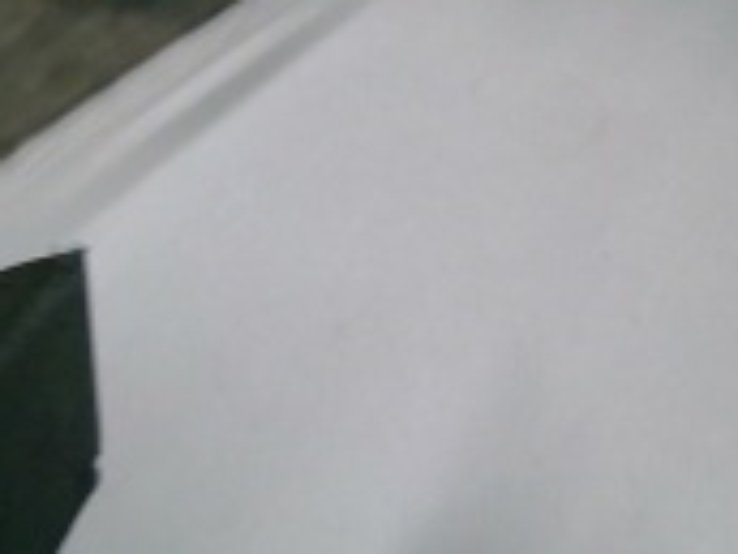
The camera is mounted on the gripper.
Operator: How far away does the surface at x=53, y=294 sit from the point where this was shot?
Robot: approx. 8.6 centimetres
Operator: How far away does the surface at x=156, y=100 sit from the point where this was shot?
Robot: approx. 24.9 centimetres
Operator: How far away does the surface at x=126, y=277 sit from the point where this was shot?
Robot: approx. 20.4 centimetres
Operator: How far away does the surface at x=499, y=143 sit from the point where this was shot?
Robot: approx. 25.6 centimetres
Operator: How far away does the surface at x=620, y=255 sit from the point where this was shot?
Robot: approx. 23.1 centimetres
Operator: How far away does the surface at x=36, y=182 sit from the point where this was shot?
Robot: approx. 22.1 centimetres
